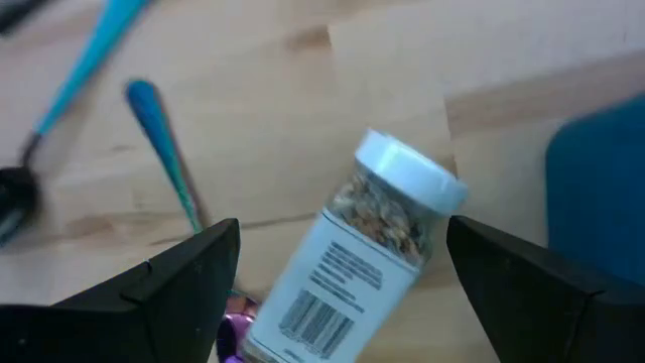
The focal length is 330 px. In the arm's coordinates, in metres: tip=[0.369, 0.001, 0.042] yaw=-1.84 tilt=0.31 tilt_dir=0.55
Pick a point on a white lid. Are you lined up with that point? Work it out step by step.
White lid: pixel (401, 166)
Spot straight below the gripper: (355, 228)
Gap right in the picture ≈ 0.014 m
Gap up in the picture ≈ 0.023 m
Picture right, in the arm's axes = (cos(yaw), sin(yaw)) = (cos(-1.84), sin(-1.84)) = (-0.266, -0.964)
Picture up, in the arm's axes = (-sin(yaw), cos(yaw)) = (0.964, -0.266)
Move = gap right * picture right + gap up * picture up = 0.014 * (-0.266, -0.964) + 0.023 * (0.964, -0.266) = (0.018, -0.020) m
New position = tip + move = (0.369, 0.001) + (0.018, -0.020) = (0.387, -0.019) m
Distance to move = sqrt(0.018^2 + (-0.020)^2) = 0.027 m
Lined up (within 0.02 m)? 0.027 >= 0.02, so no
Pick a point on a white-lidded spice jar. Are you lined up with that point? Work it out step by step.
White-lidded spice jar: pixel (364, 252)
Spot straight below the gripper: (355, 228)
Gap right in the picture ≈ 0.003 m
Gap up in the picture ≈ -0.008 m
Picture right, in the arm's axes = (cos(yaw), sin(yaw)) = (cos(-1.84), sin(-1.84)) = (-0.266, -0.964)
Picture up, in the arm's axes = (-sin(yaw), cos(yaw)) = (0.964, -0.266)
Move = gap right * picture right + gap up * picture up = 0.003 * (-0.266, -0.964) + (-0.008) * (0.964, -0.266) = (-0.009, -0.001) m
New position = tip + move = (0.369, 0.001) + (-0.009, -0.001) = (0.360, 0.000) m
Distance to move = sqrt((-0.009)^2 + (-0.001)^2) = 0.009 m
Lined up (within 0.02 m)? 0.009 < 0.02, so yes
